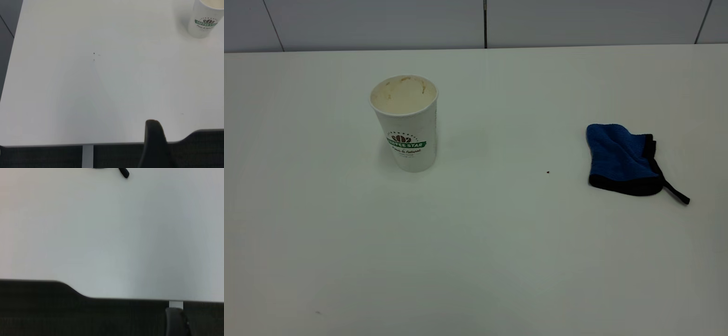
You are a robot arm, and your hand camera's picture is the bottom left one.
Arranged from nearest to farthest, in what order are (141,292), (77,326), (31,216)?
(141,292) < (31,216) < (77,326)

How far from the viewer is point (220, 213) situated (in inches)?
18.28

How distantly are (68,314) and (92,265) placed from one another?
0.334 metres

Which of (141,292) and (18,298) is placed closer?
(141,292)

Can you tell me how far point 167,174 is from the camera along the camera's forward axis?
0.484 meters

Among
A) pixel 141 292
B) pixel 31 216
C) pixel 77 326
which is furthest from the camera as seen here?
pixel 77 326

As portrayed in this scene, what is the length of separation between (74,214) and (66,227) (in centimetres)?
2.6

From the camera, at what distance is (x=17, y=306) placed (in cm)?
74.9

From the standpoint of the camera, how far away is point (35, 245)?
1.513 ft

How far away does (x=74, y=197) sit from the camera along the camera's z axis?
480 millimetres

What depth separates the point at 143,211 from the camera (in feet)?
1.542

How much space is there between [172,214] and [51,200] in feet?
0.684

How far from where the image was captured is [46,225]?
469mm

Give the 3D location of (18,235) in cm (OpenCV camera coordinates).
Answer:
(-15.5, -2.7, 46.6)

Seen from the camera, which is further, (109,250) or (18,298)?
(18,298)

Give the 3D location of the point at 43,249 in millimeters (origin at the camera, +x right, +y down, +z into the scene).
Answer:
(-112, -4, 459)

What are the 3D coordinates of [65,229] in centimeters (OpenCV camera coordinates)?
(-7.7, -3.8, 46.6)

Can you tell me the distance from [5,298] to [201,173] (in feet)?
1.910

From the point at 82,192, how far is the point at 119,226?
3.52 inches

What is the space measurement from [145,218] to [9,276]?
9.46 inches

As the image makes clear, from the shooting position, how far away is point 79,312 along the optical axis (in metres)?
0.740

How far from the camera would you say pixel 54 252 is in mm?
457
